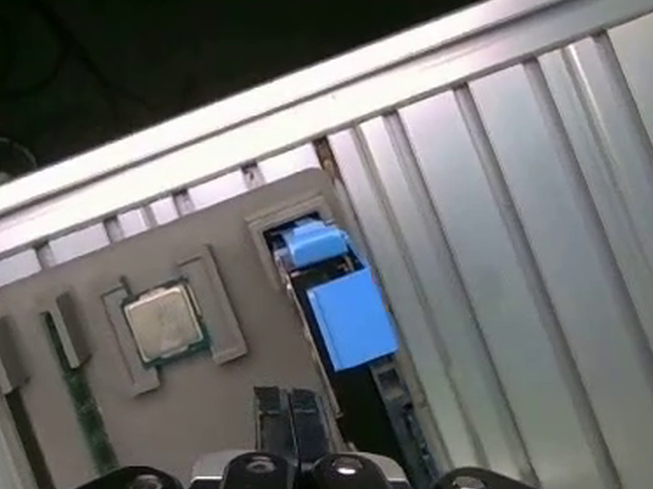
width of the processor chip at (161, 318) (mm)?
33 mm wide.
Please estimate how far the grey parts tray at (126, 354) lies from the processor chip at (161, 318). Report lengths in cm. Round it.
Around 3 cm, point to point.
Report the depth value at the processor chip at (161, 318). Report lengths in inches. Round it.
Close to 14 in.
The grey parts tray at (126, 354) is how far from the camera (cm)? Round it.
35 cm from the camera.
